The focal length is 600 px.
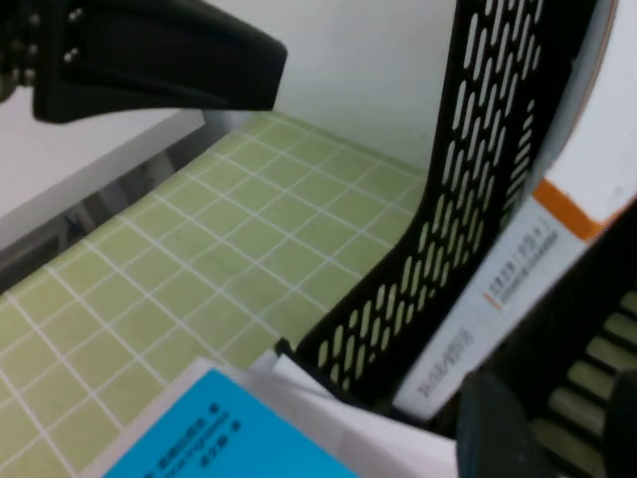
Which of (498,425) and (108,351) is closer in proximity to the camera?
(498,425)

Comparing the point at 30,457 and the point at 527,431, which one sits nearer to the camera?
the point at 527,431

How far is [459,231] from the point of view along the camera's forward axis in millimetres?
416

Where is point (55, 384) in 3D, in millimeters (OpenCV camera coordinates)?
(-188, 103, 447)

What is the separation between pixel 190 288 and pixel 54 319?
11.3 centimetres

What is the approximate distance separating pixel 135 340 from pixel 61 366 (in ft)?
0.189

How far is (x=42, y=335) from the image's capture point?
487 millimetres

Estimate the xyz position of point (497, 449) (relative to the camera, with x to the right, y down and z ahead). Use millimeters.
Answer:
(25, 28, 82)

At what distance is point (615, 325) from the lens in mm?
418

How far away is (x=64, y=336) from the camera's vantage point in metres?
0.482

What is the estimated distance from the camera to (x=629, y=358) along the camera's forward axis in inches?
15.61

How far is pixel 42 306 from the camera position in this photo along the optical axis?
1.677 feet

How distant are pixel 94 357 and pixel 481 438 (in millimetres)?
424

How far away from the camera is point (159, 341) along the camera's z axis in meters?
0.462

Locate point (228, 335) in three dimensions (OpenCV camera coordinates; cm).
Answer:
(-6.2, 6.7, 45.4)

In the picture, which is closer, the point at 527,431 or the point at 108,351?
the point at 527,431

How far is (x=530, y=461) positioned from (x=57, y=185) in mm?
619

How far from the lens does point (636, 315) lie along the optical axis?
42.4cm

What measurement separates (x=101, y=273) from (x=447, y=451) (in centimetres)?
38.2

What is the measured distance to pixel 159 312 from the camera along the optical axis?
485mm
